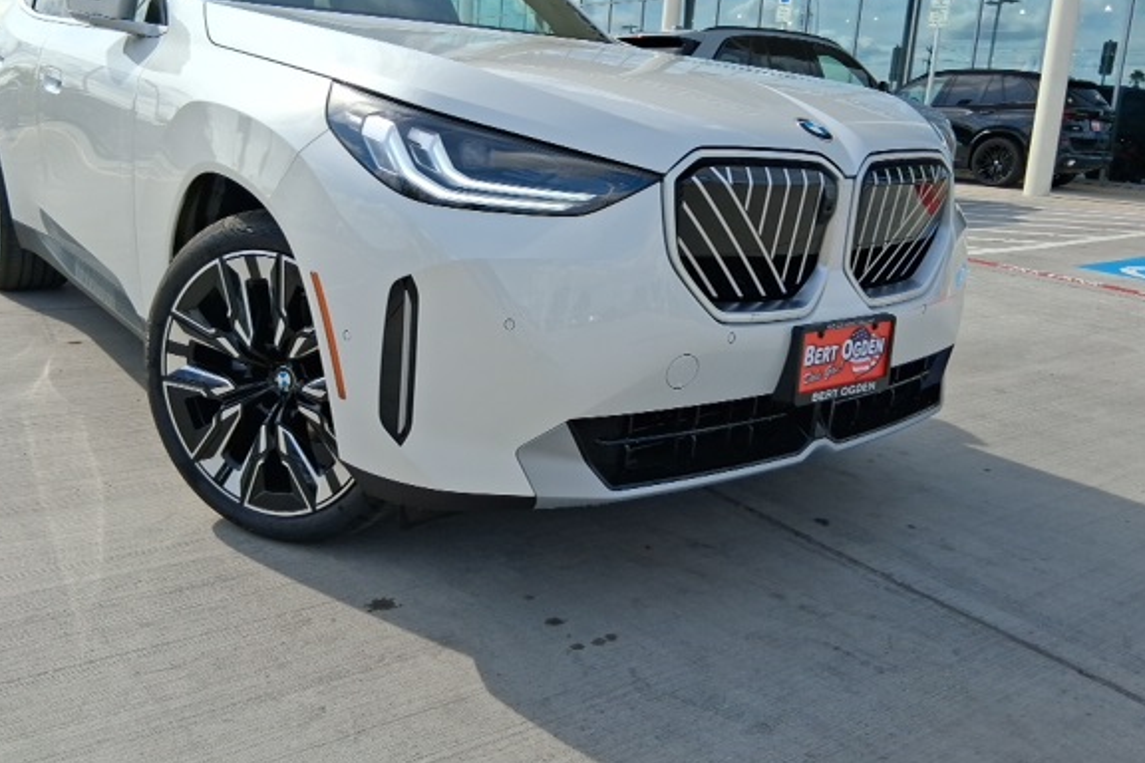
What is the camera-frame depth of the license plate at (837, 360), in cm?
195.6
